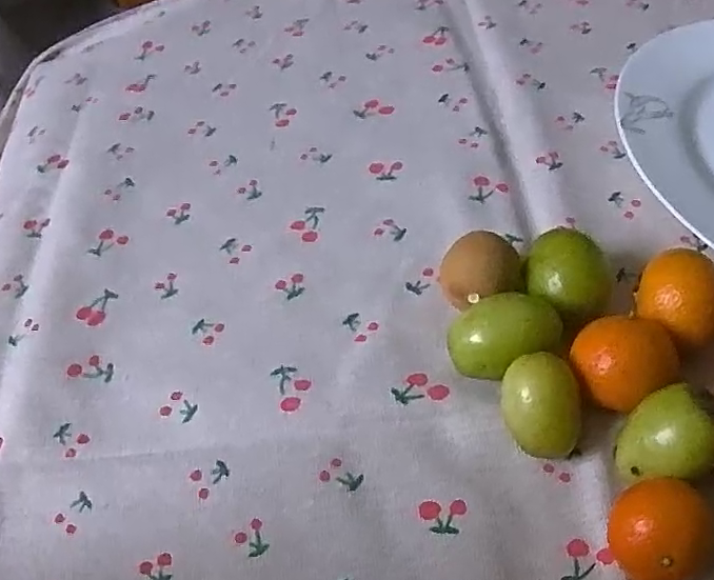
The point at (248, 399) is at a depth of 251 millimetres.
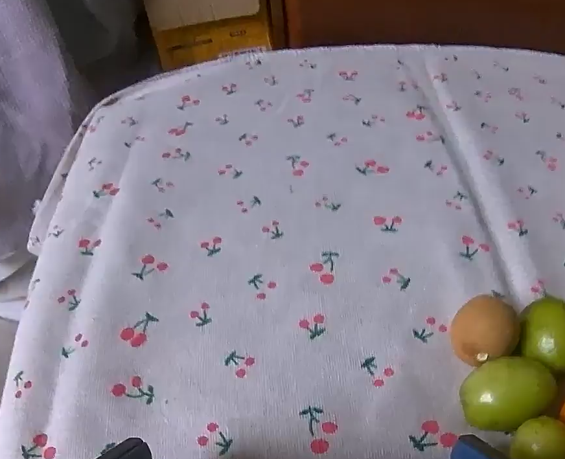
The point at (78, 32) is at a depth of 442 millimetres.
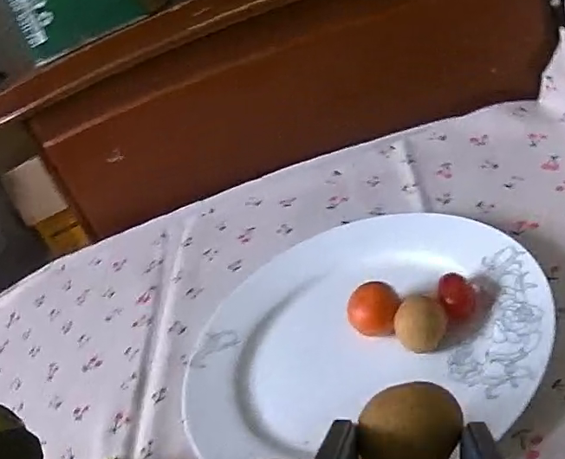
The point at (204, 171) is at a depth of 539 millimetres.
